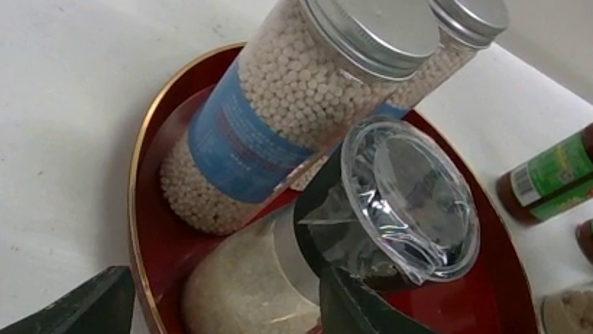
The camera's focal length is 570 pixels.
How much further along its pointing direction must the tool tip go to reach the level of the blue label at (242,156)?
0.10 m

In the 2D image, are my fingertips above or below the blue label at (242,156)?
below

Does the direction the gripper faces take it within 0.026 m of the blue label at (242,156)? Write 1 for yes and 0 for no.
0

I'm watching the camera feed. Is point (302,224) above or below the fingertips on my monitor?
above

